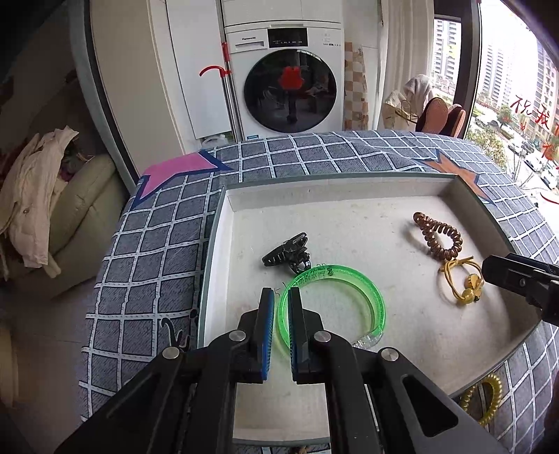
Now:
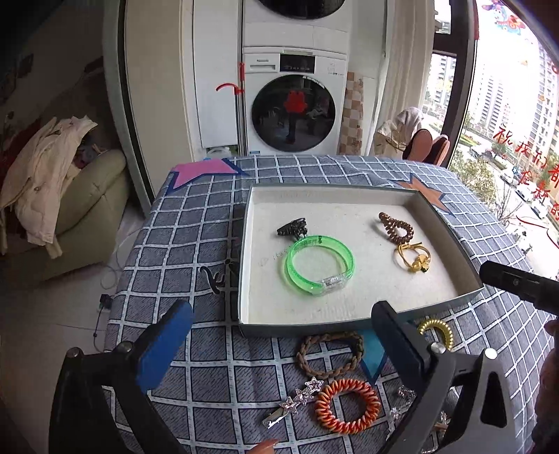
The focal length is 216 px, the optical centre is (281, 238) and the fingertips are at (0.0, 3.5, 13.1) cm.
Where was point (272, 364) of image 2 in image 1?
out of view
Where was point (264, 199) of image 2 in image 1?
[247, 204]
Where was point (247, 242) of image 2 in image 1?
[215, 285]
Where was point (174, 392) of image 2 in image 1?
out of view
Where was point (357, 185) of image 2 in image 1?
[378, 173]
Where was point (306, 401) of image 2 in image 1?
out of view
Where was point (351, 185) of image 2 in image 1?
[368, 172]
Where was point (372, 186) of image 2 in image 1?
[398, 172]
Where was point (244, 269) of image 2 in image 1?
[207, 334]
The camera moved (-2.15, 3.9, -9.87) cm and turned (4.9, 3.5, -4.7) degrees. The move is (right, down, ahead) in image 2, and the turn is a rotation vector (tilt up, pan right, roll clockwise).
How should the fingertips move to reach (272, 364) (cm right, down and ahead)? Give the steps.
In image 1: out of view, so can't triangulate
Depth by eye ~ 16.6 cm
Right of the camera ~ -0.8 cm
Down from the camera ~ 10.9 cm
From the fingertips = (right, down, depth) - fingertips = (-0.8, 10.9, 16.6) - (0.0, 3.5, 13.1) = (-0.8, 7.4, 3.5) cm
Is that point where the fingertips would close? no
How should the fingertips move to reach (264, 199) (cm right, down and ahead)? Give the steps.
In image 1: (247, 204)
Lens distortion: small
Without the rotation = (247, 204) rotated by (-4.9, -3.5, 4.7) degrees = (236, 219)
Disparity in x = 236 - 264 = -28 px
Pixels from centre = 236 - 281 = -45 px
Depth = (focal length * move right - pixels from centre * move ahead) / disparity = (216 * (-2.15) - (-45) * (-9.87)) / (-28) = (-464.4 - 444.15) / (-28) = -908.55 / (-28) = 32.4 cm
Right of the camera ~ -2.6 cm
Down from the camera ~ -6.0 cm
From the fingertips = (right, down, depth) - fingertips = (-2.6, -6.0, 32.4) - (0.0, 3.5, 13.1) = (-2.6, -9.5, 19.3) cm
Is that point where the fingertips would close? no
